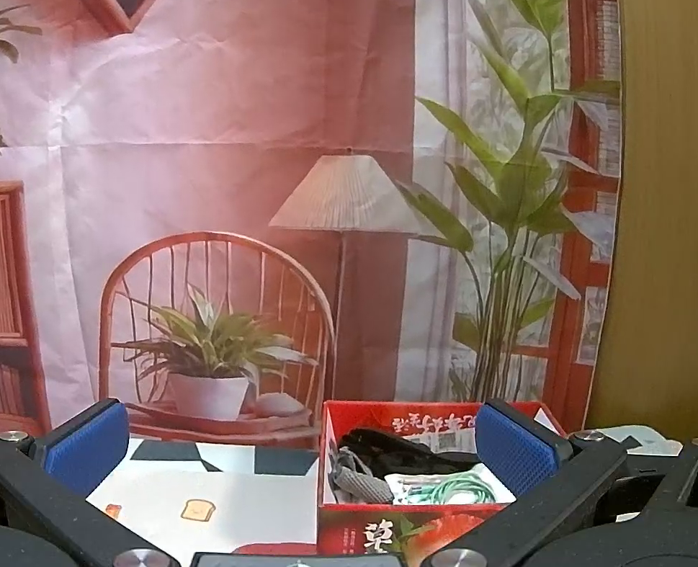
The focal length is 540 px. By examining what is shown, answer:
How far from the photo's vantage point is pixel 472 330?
2.943 ft

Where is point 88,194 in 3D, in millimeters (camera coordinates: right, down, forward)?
(-421, -145, 804)

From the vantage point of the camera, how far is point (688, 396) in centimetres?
82.5

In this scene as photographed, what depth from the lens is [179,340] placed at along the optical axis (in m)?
0.876

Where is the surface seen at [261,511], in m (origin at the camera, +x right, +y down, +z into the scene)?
(-0.106, 0.289, 0.637)

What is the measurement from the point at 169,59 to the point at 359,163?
1.115ft

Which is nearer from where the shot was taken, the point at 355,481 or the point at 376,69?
the point at 355,481

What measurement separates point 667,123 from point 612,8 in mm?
217

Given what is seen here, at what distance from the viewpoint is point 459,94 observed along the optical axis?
0.804 m

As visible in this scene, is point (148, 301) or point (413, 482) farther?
point (148, 301)

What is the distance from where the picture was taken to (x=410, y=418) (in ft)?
2.271

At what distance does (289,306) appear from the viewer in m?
0.872

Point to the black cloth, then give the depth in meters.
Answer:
(397, 450), 0.622 meters

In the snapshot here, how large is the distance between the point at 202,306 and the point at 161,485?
1.002 ft

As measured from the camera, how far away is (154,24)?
0.743 m

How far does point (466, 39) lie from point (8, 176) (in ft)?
2.602

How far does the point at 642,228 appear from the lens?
81.5 cm

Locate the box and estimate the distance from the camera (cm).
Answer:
(382, 532), 48.5 cm

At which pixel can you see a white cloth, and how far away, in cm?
(208,497), 65.9 cm

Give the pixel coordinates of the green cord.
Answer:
(454,489)
